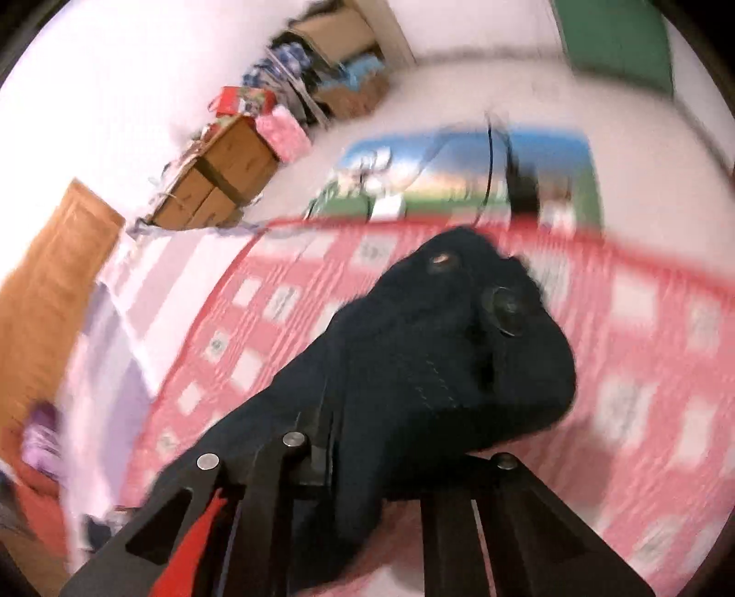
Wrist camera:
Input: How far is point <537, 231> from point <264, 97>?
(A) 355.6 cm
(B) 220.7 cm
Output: B
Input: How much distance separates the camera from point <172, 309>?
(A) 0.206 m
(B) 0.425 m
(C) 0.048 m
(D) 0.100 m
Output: B
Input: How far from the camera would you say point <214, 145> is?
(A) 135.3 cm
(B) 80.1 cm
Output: A
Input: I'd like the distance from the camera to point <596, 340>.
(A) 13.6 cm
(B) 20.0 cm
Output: A
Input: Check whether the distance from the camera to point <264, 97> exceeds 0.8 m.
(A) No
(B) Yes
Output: B
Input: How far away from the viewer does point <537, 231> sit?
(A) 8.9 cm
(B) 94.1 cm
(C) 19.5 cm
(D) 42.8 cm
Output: C
